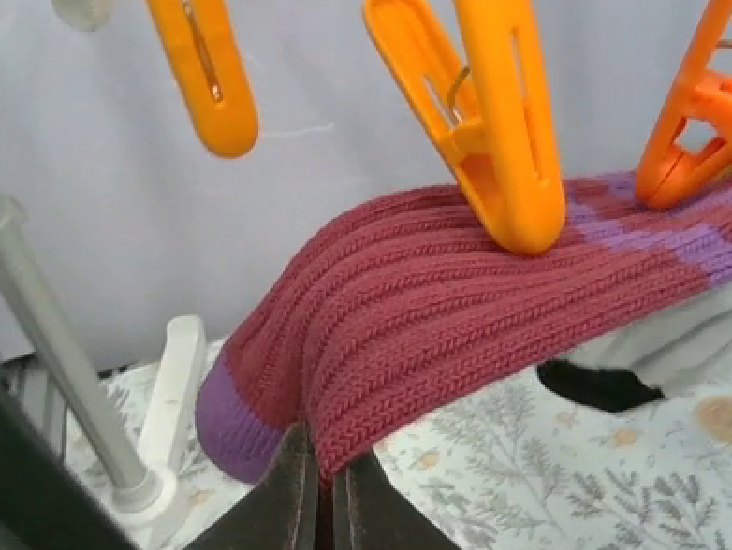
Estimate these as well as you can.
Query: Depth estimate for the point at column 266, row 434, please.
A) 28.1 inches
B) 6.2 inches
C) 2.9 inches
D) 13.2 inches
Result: B
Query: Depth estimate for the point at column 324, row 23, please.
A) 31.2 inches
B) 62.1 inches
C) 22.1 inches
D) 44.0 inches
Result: C
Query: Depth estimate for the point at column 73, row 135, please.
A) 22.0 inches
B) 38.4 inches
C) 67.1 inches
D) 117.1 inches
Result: A
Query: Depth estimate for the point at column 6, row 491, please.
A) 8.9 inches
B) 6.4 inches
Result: A
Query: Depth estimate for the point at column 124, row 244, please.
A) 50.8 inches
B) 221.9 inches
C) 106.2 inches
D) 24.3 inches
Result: D
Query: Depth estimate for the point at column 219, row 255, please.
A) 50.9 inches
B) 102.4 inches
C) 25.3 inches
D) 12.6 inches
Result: C
